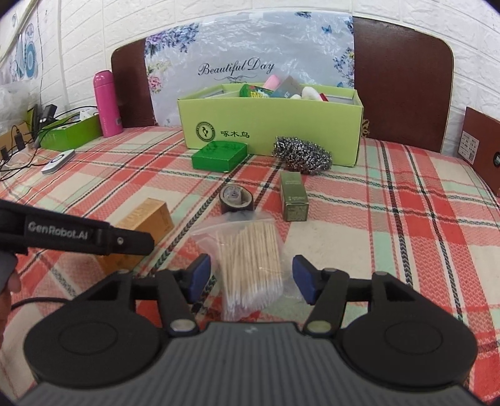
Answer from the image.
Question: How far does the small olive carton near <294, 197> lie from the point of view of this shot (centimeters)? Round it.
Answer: 22 cm

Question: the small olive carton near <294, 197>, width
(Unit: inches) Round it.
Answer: 1 in

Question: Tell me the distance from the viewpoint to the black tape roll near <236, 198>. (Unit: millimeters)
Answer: 220 mm

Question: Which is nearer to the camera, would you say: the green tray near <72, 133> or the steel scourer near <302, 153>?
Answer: the steel scourer

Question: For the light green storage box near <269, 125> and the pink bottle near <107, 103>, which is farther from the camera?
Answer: the pink bottle

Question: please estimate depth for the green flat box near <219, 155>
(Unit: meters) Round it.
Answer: 0.30 m

